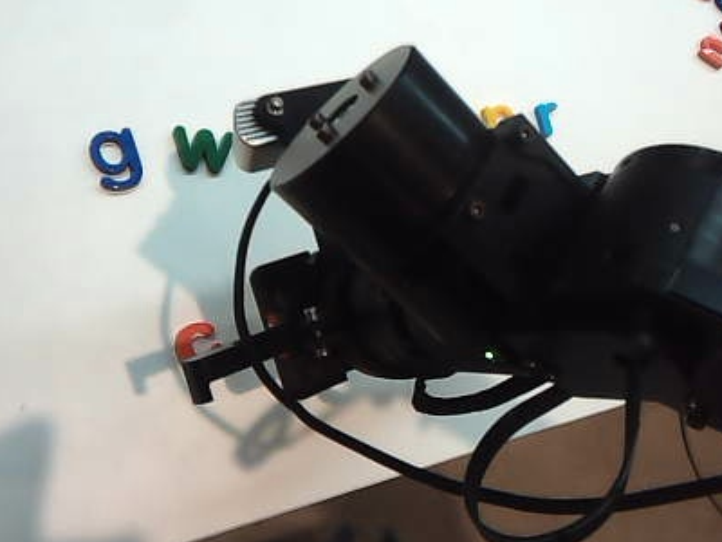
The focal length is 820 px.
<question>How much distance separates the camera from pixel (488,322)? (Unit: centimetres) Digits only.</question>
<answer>23.9</answer>
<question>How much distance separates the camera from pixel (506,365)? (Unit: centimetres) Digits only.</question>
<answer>24.7</answer>
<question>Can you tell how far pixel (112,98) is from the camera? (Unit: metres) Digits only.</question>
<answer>0.454</answer>
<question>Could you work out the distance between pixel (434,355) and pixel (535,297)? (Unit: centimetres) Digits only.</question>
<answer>7.0</answer>
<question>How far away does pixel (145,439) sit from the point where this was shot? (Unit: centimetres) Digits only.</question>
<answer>42.7</answer>
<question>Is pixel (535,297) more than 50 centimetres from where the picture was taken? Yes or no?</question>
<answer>no</answer>
